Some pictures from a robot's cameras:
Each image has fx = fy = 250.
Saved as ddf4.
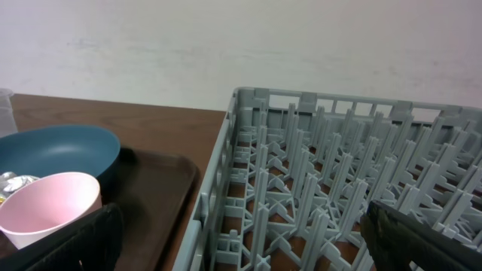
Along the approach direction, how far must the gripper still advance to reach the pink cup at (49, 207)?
4.5 inches.
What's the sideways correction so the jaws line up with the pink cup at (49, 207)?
Looks like 7.4 inches to the left.
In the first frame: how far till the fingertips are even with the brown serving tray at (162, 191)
8.5 inches along the approach axis.
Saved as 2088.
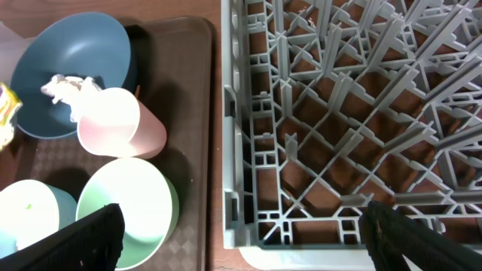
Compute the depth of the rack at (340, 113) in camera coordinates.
11.2 inches from the camera.
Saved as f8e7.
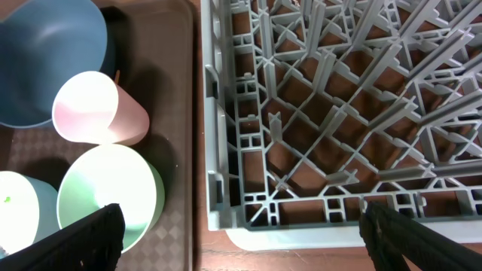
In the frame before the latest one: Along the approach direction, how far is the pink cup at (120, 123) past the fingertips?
Approximately 8.0 inches.
